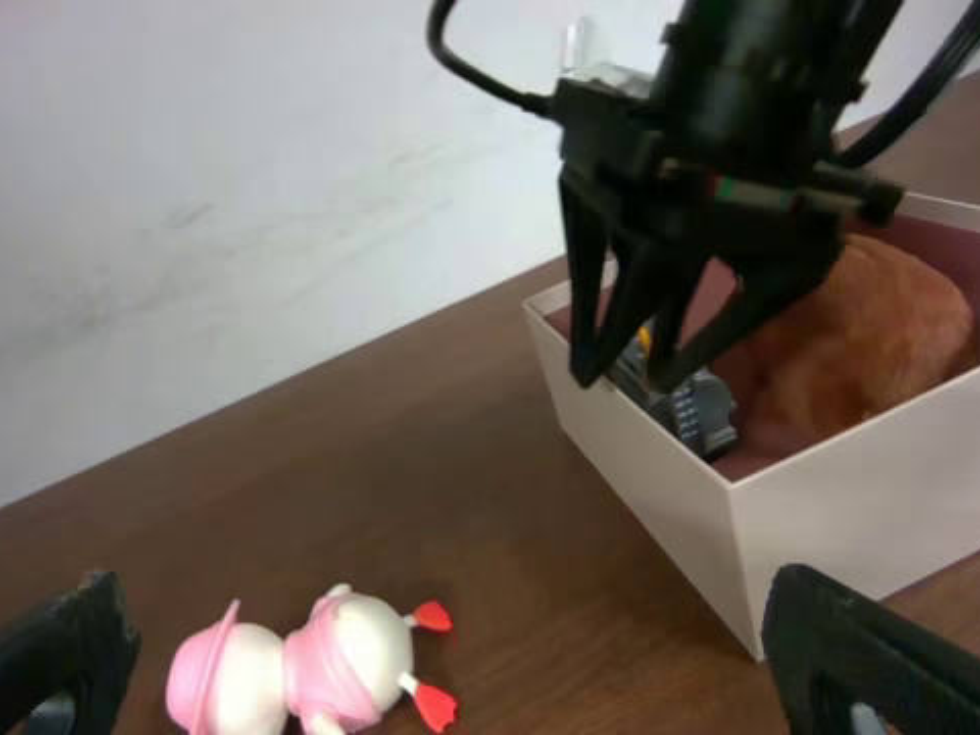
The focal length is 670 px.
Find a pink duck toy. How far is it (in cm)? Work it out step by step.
Location: (327, 674)
Endpoints: (174, 659), (411, 659)
Apparent span = 411 − 174 = 237 px
Actual span ≈ 10.2 cm
Depth = focal length × actual span / apparent span = 670 × 10.2 / 237 = 28.8 cm
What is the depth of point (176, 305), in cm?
57.8
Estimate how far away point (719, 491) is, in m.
0.221
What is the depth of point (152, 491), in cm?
53.4
